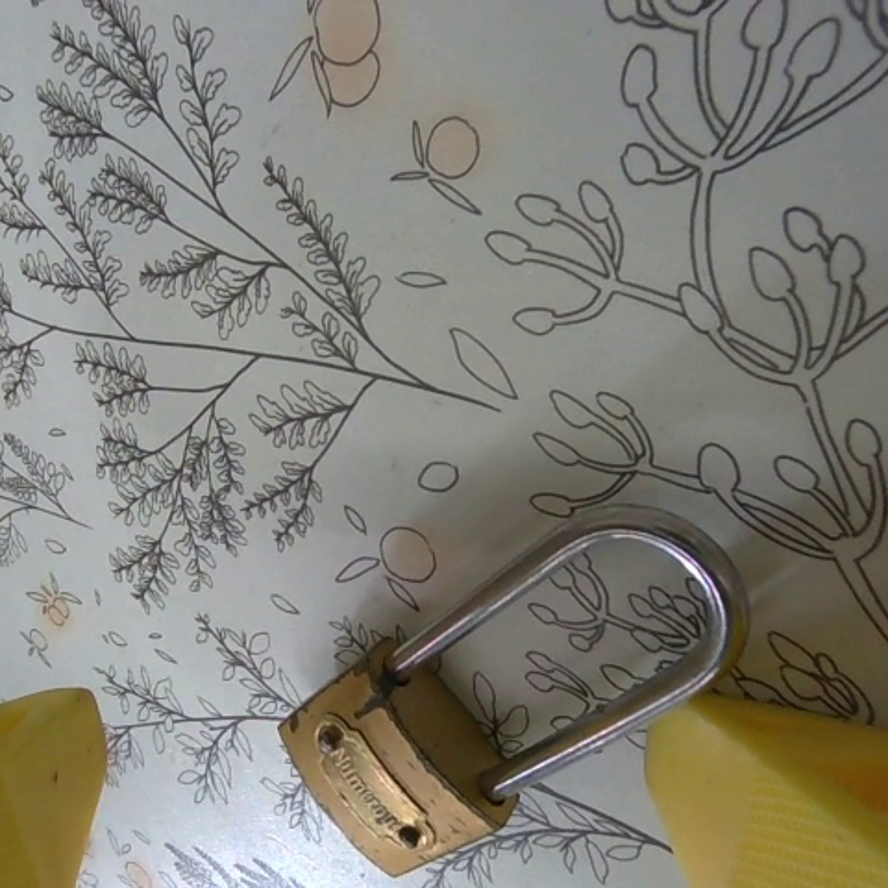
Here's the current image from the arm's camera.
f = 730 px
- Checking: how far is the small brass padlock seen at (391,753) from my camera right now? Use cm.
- Looks like 10.0 centimetres.
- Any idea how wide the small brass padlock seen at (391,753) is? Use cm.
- Around 2.4 centimetres across.
